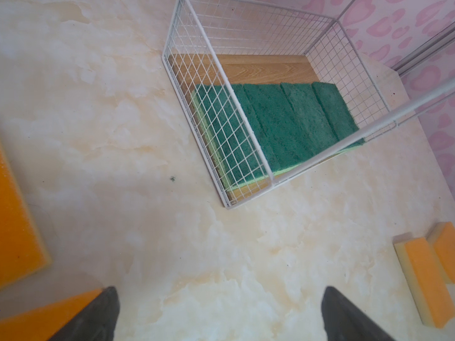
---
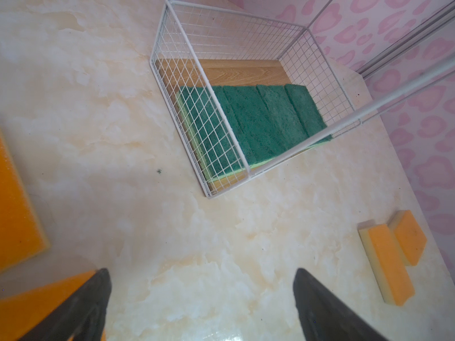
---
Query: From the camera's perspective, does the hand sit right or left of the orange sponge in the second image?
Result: Left
